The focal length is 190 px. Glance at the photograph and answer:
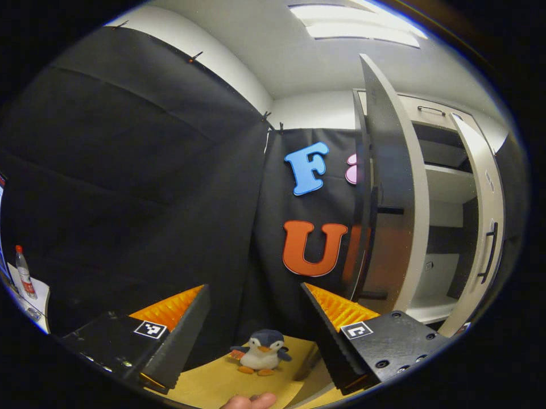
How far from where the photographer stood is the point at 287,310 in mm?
819

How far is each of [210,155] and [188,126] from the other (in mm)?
168

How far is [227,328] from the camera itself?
30.81 inches

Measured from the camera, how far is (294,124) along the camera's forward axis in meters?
1.775

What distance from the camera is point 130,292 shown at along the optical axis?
1.267 ft

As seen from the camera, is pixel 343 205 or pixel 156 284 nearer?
pixel 156 284

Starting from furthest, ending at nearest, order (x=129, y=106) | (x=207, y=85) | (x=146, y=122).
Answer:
(x=207, y=85) → (x=146, y=122) → (x=129, y=106)

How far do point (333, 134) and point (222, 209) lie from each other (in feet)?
2.723

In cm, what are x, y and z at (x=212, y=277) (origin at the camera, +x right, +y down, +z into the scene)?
(-26.4, 37.2, 71.9)

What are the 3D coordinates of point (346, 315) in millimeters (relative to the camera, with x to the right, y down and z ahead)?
(49, 79, 88)

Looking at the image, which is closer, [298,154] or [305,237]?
[305,237]

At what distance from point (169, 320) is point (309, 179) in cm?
100.1

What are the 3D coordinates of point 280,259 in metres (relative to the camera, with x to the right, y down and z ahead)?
(0.044, 0.327, 0.916)

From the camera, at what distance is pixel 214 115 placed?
0.670m

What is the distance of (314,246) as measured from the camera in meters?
0.893

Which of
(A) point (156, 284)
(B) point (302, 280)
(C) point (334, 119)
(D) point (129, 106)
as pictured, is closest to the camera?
(D) point (129, 106)

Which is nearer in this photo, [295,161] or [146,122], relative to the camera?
[146,122]

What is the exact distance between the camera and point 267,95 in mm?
1837

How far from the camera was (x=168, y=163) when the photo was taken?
0.521 metres

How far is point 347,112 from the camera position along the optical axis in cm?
150.4

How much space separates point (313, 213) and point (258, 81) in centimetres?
181.7

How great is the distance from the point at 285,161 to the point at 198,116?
632 millimetres

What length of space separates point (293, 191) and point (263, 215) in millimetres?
229
